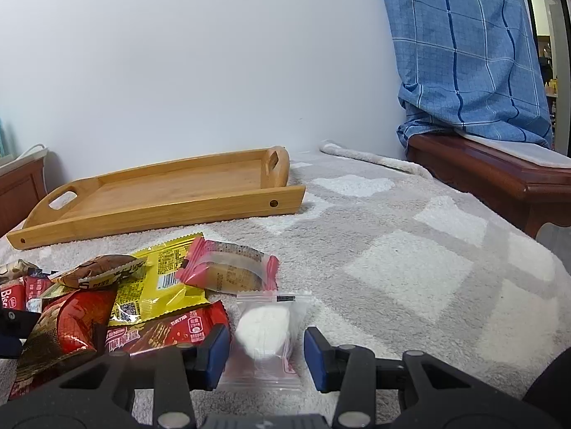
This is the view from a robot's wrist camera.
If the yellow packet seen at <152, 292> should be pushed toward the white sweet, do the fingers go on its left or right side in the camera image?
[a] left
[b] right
a

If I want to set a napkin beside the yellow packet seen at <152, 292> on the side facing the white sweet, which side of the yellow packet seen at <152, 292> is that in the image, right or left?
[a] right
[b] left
a

